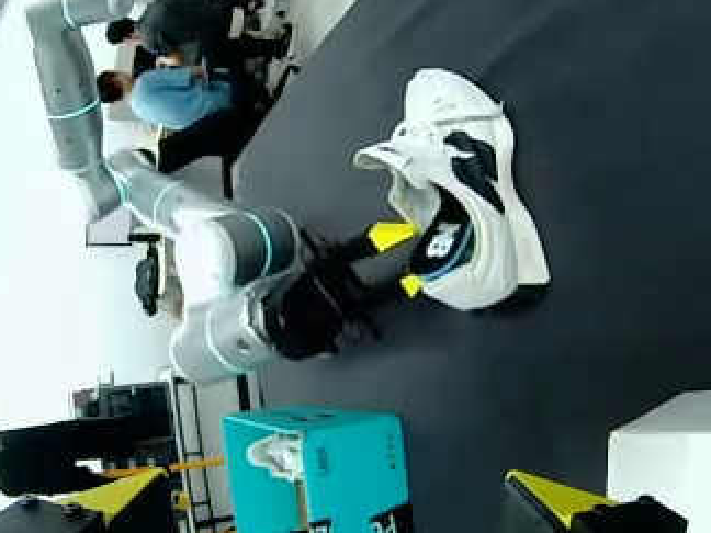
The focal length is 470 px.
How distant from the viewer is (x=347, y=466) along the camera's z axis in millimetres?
561

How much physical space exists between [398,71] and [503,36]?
19.9cm

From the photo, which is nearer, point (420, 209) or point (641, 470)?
point (641, 470)

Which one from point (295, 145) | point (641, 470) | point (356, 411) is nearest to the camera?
point (641, 470)

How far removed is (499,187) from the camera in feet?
1.448

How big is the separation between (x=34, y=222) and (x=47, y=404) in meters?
1.362

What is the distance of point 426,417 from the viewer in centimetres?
57.4

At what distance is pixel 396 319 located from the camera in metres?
0.636

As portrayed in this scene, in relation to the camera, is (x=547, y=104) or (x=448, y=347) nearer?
(x=547, y=104)

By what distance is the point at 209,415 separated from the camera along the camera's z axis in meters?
3.295

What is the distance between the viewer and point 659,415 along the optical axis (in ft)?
0.777

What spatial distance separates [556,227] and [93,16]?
2.200 ft

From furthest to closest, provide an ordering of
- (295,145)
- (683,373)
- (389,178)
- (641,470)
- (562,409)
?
(295,145) > (389,178) > (562,409) > (683,373) > (641,470)

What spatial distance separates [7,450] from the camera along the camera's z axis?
5.348 ft

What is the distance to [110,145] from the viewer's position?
3.341 metres

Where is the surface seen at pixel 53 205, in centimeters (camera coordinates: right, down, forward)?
(-229.0, -51.7, 298.6)

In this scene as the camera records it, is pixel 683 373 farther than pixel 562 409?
No

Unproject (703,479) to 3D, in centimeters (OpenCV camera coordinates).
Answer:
(17.7, 10.1, 16.6)

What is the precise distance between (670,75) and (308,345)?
0.407 meters

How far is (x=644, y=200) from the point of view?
0.334m

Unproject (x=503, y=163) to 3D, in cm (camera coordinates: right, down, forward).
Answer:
(15.0, -10.6, 44.7)

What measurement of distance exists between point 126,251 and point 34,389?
1.257 m

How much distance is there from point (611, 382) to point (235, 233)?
43.7 centimetres
